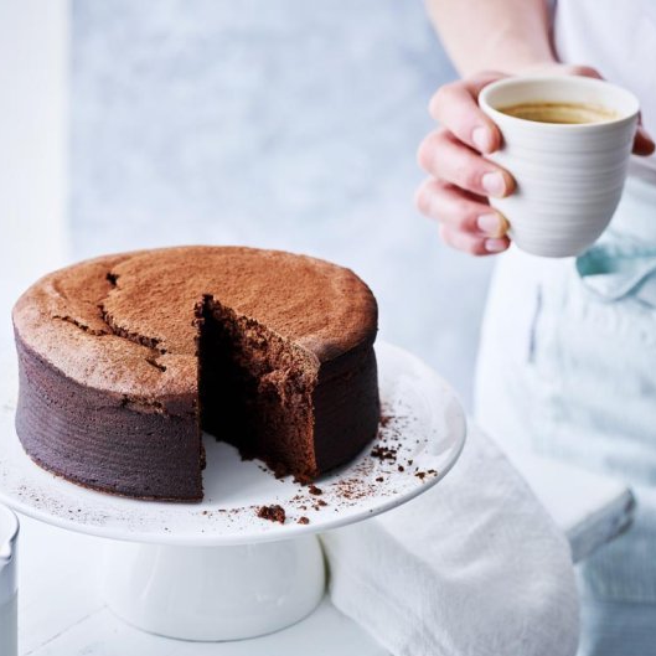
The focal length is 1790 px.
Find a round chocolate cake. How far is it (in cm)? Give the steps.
Pixel: (195, 366)
Endpoints: (21, 378), (373, 354)
Size in pixels = √((373 − 21)² + (378 − 354)²) = 353 px
Actual size ≈ 19.6 cm
Depth = focal length × actual size / size in pixels = 1790 × 19.6 / 353 = 99.4 cm
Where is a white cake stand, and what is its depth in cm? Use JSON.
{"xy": [227, 526], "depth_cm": 91.3}
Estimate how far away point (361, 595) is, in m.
0.993
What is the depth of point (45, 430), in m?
0.966
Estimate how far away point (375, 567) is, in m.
0.995
